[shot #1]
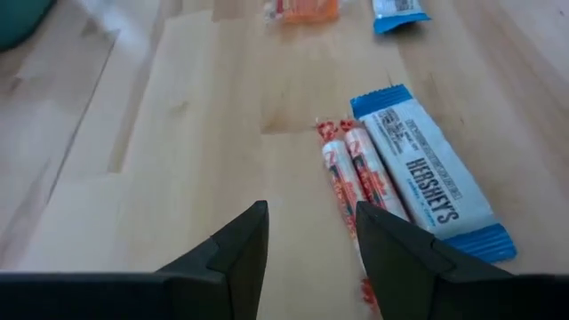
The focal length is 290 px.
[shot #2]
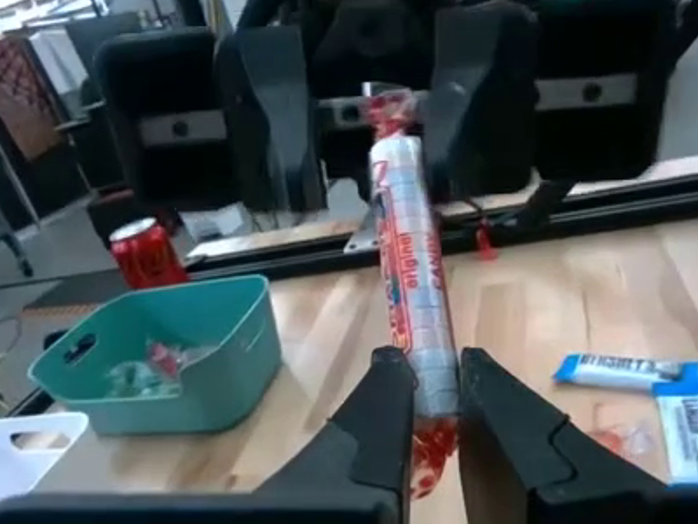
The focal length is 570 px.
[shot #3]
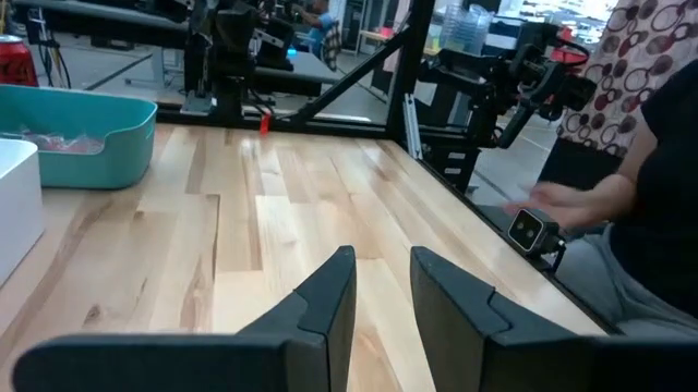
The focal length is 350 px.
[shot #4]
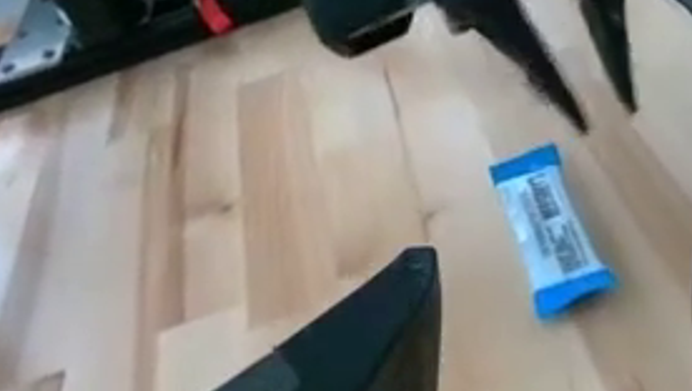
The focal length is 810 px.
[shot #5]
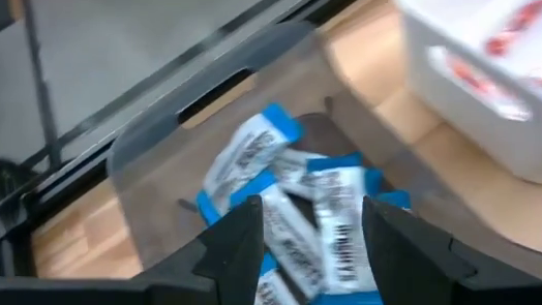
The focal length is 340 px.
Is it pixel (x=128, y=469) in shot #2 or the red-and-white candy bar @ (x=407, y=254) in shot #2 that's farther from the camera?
pixel (x=128, y=469) in shot #2
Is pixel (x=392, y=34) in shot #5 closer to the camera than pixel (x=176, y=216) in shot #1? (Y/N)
N
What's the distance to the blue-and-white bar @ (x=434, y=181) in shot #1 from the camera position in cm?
12.6
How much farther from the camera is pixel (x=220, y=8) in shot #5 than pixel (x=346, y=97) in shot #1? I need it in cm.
154.2
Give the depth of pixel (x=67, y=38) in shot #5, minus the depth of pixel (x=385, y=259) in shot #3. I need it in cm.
164.1
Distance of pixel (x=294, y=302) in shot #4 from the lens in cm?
38.3
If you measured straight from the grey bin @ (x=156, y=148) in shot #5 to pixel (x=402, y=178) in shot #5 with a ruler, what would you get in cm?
16.0
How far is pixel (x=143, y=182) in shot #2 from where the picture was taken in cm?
20.5
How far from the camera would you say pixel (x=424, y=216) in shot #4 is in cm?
39.3
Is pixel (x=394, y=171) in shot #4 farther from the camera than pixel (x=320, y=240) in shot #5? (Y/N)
Y
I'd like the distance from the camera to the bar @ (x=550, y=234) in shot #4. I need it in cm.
34.2
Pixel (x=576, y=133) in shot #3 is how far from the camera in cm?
222.8
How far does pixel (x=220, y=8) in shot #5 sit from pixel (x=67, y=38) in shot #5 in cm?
101.4
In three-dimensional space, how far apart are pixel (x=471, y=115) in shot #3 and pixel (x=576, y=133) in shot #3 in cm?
176.8
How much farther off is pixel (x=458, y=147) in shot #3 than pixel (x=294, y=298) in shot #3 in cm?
78.0
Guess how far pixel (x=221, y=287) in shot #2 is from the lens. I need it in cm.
56.2
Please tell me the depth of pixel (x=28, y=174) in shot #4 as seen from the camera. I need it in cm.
55.4
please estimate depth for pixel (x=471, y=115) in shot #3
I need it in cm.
88.3
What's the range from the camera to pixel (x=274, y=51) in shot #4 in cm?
56.9
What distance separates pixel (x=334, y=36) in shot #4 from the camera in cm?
32.0
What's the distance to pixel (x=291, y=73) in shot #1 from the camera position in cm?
18.8
